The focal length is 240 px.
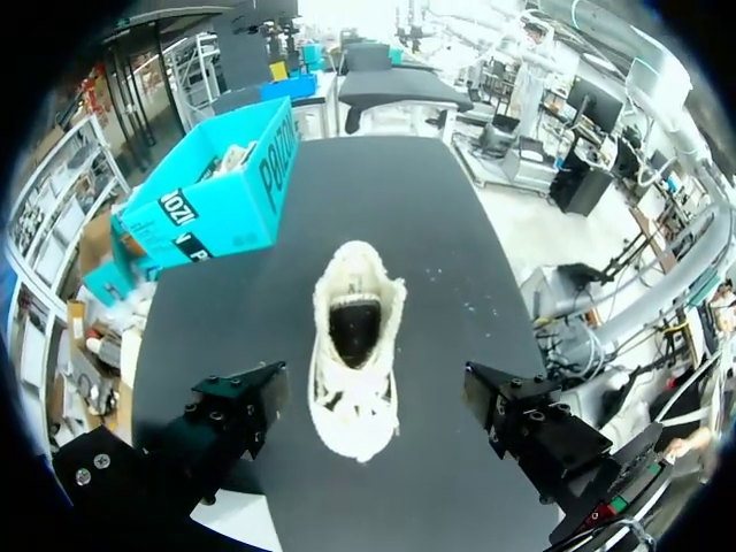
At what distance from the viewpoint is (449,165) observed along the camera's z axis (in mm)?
548

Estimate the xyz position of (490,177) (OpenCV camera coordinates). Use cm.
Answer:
(92.4, -84.0, 166.0)

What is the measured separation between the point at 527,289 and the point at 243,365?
3.619 feet

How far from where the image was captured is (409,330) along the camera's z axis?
0.318 m

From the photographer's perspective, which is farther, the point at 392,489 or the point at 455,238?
the point at 455,238

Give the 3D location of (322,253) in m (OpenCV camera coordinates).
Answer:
(-0.083, -0.046, 0.378)

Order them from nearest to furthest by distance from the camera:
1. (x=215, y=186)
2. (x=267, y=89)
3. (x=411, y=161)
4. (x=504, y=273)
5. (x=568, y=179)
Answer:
(x=215, y=186), (x=504, y=273), (x=411, y=161), (x=267, y=89), (x=568, y=179)

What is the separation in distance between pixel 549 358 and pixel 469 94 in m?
3.472

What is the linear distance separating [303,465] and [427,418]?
0.531ft

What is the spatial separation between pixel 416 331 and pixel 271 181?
0.345 m

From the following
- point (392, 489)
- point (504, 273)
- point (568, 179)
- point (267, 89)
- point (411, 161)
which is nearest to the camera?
point (392, 489)

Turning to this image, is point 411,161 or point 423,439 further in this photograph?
point 411,161

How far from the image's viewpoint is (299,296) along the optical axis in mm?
338

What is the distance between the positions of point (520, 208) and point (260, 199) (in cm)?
191.2

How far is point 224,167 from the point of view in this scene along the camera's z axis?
37.3cm

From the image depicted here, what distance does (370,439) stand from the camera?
214mm

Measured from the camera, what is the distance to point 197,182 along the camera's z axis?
486mm

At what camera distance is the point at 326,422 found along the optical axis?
211mm

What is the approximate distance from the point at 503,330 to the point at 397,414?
0.638 feet

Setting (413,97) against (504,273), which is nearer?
(504,273)

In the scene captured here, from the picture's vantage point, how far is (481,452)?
231 mm

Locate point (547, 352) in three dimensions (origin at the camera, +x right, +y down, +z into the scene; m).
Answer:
(0.796, 0.320, 0.880)

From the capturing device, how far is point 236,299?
12.97 inches
